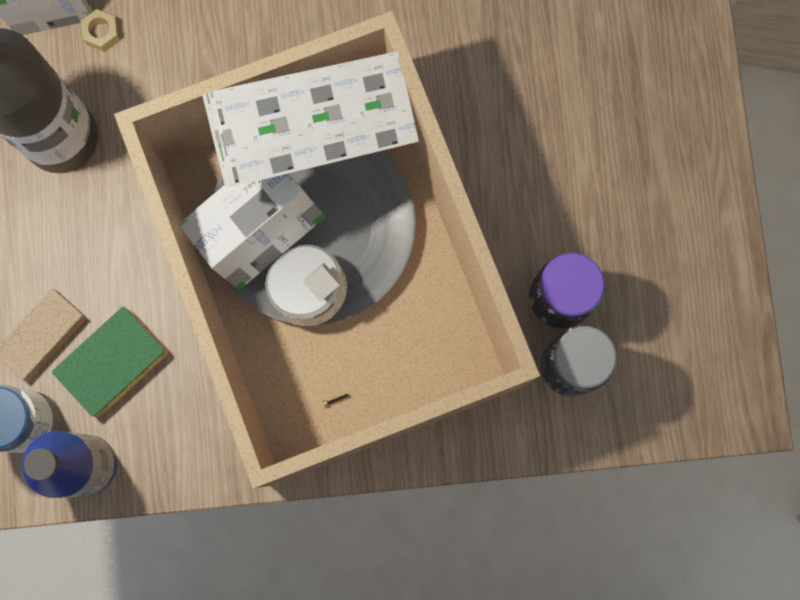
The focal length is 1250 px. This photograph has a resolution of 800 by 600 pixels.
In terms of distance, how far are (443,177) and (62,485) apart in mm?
487

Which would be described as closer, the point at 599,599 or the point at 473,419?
the point at 473,419

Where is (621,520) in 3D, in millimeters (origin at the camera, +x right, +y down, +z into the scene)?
(363, 361, 2044)

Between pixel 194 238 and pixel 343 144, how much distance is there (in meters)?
0.193

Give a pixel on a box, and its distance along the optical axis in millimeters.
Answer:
[250, 226], 1295 millimeters

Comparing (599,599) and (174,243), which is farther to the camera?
(599,599)

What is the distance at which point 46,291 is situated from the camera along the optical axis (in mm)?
1403

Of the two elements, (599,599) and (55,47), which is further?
(599,599)

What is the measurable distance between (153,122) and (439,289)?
0.364 metres

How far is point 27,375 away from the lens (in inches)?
53.86

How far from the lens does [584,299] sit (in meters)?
1.302

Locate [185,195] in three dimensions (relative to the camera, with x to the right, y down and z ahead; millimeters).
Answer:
(-243, -119, 1415)

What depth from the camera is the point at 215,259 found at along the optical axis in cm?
129.4

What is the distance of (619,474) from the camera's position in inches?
80.86

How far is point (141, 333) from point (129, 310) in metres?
0.038

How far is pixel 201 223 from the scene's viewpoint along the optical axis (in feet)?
4.302

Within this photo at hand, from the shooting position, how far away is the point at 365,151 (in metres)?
1.258

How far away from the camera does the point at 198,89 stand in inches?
49.59
